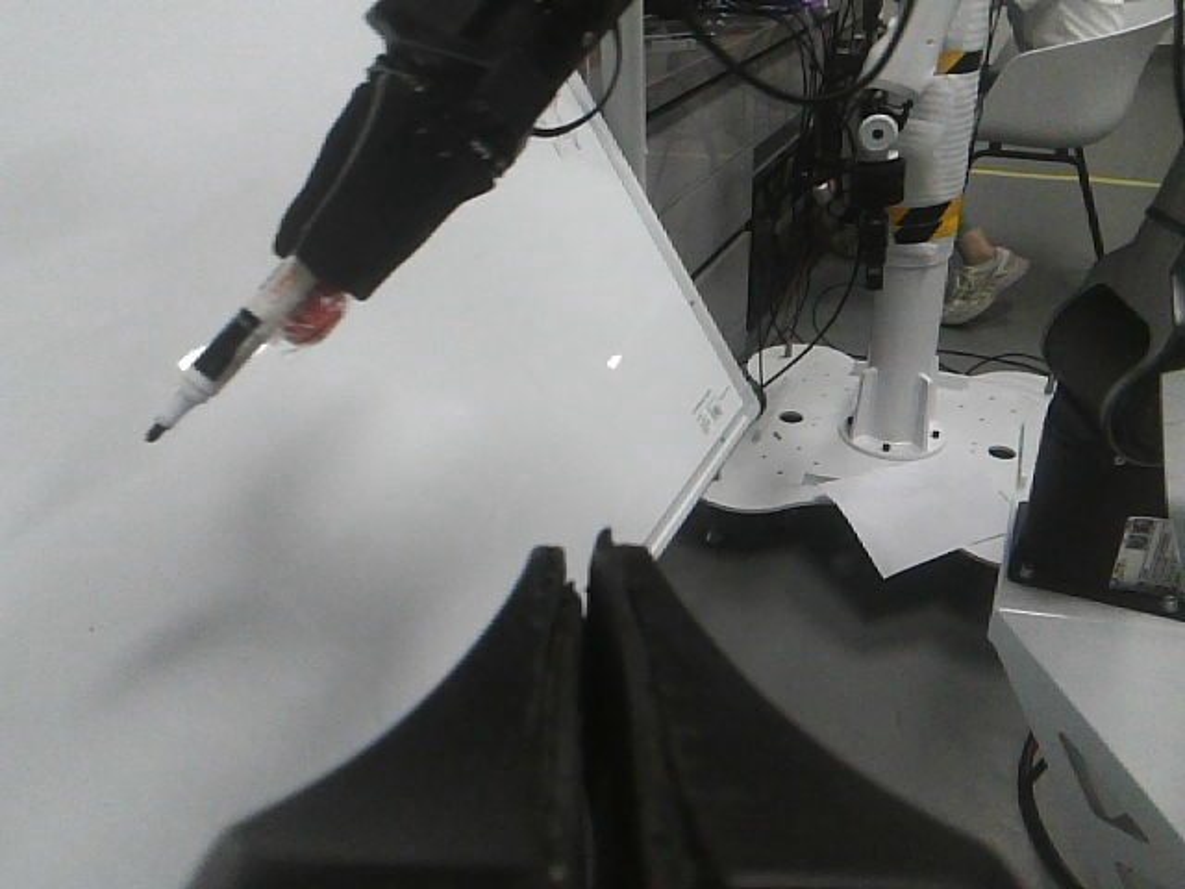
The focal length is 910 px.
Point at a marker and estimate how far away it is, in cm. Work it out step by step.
Pixel: (289, 286)
Endpoints: (167, 404), (309, 271)
Apparent span = √((309 - 167)² + (404 - 271)²) = 195 px
True span ≈ 7.0 cm
Depth = focal length · true span / apparent span = 910 · 7.0 / 195 = 32.7 cm
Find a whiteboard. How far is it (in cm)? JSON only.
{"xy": [236, 593], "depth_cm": 44.0}
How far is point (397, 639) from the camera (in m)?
0.501
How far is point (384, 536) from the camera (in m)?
0.513
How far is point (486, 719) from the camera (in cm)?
7.9
